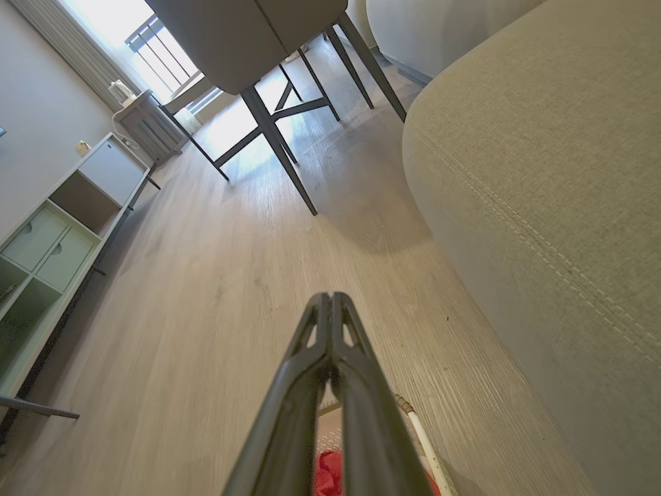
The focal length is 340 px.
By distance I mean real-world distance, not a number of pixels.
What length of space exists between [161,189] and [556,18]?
2.868 meters

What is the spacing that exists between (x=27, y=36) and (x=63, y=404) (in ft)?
11.005

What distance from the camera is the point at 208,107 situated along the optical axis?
3551 mm

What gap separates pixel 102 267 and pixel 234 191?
1.204 m

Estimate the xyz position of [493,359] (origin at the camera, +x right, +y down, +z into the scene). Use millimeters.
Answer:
(251, 172, 528)

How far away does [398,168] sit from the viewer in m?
1.020

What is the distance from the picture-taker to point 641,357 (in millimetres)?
179

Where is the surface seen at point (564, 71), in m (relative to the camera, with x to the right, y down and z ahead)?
(0.198, -0.149, 0.287)

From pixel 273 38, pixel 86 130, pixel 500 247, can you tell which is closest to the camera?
pixel 500 247

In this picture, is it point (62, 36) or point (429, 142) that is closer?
point (429, 142)

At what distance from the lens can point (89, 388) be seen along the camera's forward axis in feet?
4.028

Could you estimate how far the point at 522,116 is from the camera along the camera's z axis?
290 millimetres

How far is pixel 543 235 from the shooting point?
0.762 ft

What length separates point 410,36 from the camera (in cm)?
102.3

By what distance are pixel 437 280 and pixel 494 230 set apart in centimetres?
42.3

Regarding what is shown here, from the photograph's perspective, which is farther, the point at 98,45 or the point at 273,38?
the point at 98,45

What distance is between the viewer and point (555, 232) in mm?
225
